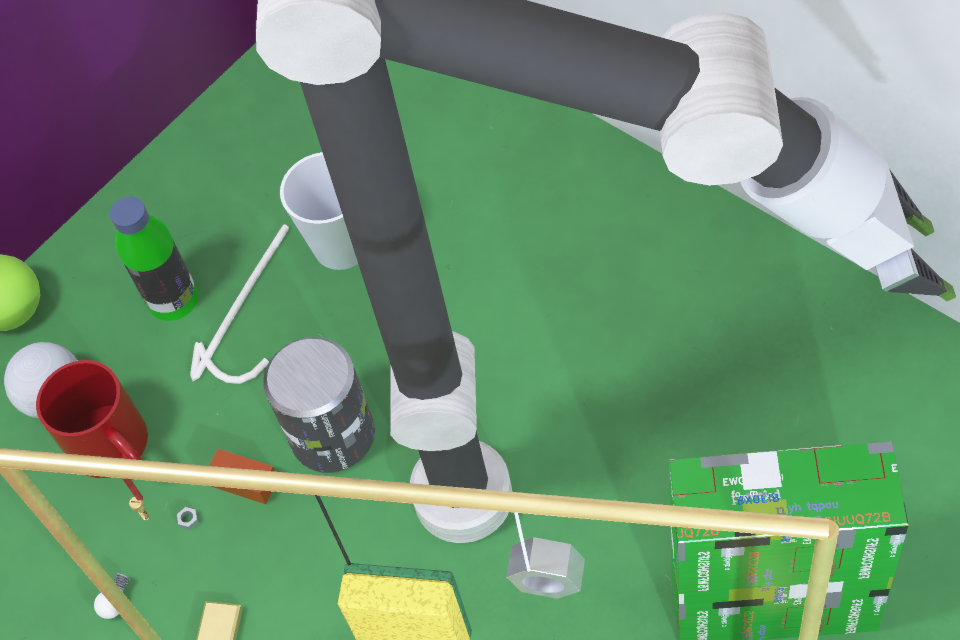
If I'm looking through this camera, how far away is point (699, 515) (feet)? About 2.7ft from the camera.
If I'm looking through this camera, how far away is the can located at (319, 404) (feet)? About 4.2ft from the camera.
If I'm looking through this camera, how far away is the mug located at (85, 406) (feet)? About 4.6ft from the camera.
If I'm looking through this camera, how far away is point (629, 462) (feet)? About 4.4ft from the camera.
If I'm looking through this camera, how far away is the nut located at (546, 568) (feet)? About 3.1ft from the camera.
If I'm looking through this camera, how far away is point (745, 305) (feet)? About 4.6ft from the camera.
